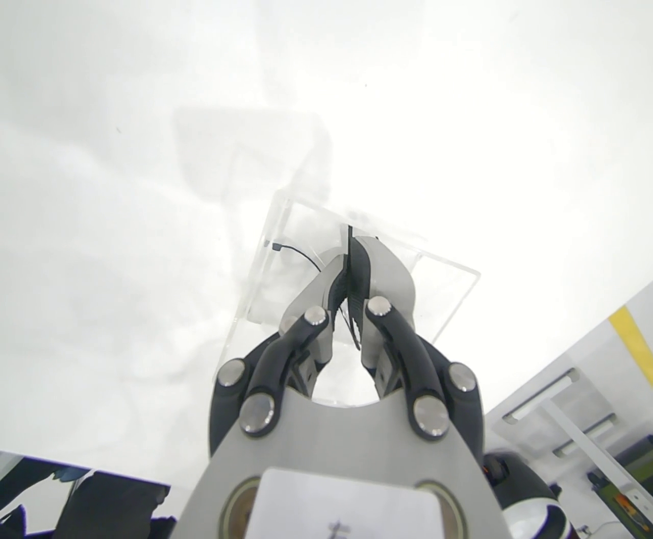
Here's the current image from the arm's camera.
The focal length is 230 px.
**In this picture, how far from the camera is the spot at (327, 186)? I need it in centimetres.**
12 centimetres

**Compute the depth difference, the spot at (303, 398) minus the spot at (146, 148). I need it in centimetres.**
-4 centimetres

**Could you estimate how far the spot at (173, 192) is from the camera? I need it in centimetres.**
11 centimetres

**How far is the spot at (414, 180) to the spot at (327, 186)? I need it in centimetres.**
5 centimetres

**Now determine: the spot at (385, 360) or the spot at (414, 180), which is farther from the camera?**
the spot at (414, 180)

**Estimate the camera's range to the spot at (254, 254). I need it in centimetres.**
13 centimetres

